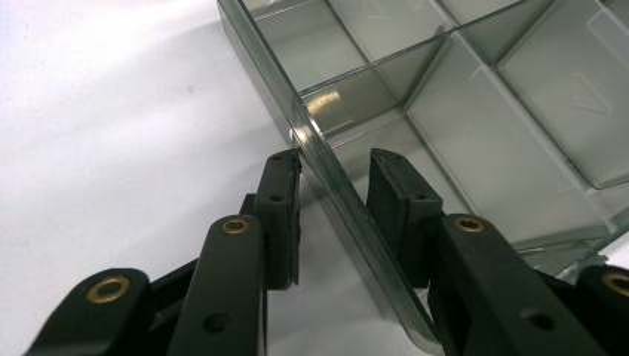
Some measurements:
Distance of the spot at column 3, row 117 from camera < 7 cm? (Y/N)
N
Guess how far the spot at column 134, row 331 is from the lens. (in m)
0.049
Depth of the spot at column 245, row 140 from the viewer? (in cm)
11.7
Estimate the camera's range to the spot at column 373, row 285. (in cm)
10.3
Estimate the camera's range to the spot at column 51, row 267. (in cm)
9.8
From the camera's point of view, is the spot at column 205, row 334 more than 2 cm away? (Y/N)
Y
